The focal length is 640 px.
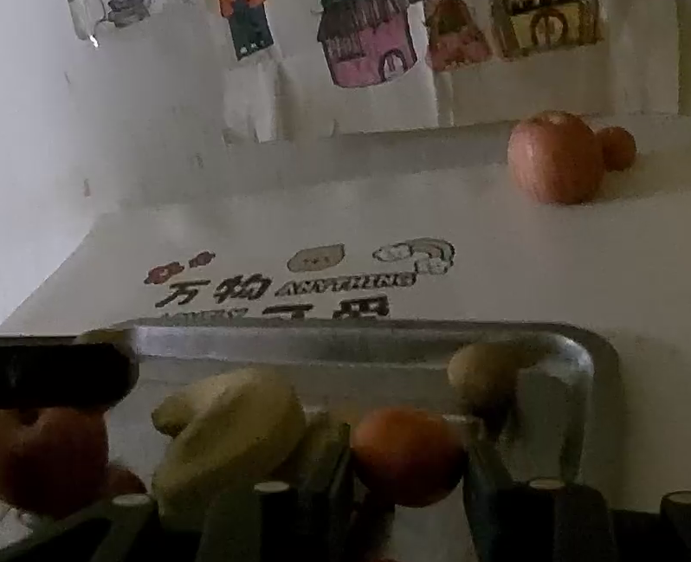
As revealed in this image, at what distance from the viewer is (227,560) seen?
0.076m

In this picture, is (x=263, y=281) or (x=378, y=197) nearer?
(x=263, y=281)

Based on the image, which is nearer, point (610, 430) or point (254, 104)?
point (610, 430)

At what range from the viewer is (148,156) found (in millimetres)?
605

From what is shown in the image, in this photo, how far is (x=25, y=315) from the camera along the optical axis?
48.8cm

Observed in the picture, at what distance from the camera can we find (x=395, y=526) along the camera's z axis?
0.222m

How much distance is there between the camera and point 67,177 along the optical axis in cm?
65.0

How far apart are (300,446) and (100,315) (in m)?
0.290

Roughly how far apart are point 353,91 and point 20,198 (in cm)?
44.1

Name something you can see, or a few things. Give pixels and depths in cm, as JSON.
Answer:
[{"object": "yellow banana", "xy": [227, 429], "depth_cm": 19.8}, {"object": "loose apple", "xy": [553, 158], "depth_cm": 38.8}, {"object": "smaller orange fruit", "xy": [616, 147], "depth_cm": 42.5}, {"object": "small orange fruit", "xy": [408, 456], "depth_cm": 12.9}, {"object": "red apple", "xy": [40, 456], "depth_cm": 24.1}]

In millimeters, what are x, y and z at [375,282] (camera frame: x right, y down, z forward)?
(18, 1, 381)

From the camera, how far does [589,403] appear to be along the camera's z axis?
0.233m

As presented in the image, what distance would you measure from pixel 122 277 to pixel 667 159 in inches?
16.91

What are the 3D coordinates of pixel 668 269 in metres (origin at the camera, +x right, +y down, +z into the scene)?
(0.173, -0.007, 0.313)

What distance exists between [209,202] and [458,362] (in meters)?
0.378

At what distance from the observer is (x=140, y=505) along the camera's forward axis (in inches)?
3.50

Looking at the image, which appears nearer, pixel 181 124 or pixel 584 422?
pixel 584 422

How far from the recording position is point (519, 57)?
44.7cm
